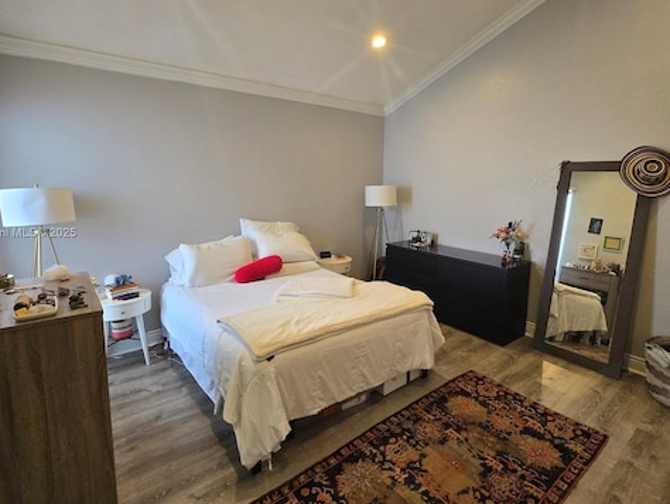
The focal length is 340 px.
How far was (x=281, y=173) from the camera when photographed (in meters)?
3.57

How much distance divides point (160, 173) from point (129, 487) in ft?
7.23

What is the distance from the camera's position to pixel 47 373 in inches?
49.8

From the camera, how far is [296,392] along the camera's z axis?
1817mm

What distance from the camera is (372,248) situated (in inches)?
178

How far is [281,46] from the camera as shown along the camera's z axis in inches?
109

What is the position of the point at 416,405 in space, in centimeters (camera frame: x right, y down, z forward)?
(53, 97, 223)

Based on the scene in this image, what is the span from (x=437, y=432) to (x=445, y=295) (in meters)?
1.59

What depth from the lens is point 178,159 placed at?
9.77ft

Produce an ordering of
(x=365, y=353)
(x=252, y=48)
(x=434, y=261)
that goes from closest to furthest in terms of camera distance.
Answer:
(x=365, y=353)
(x=252, y=48)
(x=434, y=261)

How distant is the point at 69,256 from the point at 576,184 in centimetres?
400

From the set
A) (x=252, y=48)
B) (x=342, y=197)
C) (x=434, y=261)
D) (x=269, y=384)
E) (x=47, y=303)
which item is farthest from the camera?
(x=342, y=197)

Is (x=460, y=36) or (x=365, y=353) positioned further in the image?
(x=460, y=36)

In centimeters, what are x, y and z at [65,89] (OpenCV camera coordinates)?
(-193, -118, 247)

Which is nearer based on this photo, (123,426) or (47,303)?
(47,303)

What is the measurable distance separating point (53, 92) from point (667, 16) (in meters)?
4.29

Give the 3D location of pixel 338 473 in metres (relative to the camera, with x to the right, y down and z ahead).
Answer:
(0.02, 1.08, 1.74)

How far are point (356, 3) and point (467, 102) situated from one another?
152 centimetres

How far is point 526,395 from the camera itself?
2.34m

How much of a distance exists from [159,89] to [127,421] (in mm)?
2435

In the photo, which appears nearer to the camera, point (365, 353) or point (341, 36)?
point (365, 353)

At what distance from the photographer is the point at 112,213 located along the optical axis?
2.77m

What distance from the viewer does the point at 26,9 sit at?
6.76 ft
